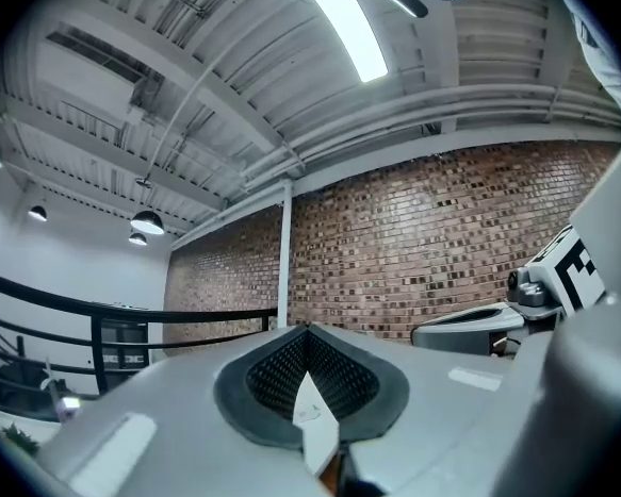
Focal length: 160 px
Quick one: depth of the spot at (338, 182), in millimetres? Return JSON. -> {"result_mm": 1747}
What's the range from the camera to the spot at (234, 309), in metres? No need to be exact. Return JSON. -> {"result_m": 2.12}
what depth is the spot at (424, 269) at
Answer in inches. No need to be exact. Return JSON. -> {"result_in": 44}
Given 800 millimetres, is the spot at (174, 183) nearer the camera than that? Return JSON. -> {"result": false}
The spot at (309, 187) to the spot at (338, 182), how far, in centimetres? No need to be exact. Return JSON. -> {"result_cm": 38}
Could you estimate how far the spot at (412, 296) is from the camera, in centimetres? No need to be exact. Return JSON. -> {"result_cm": 112}
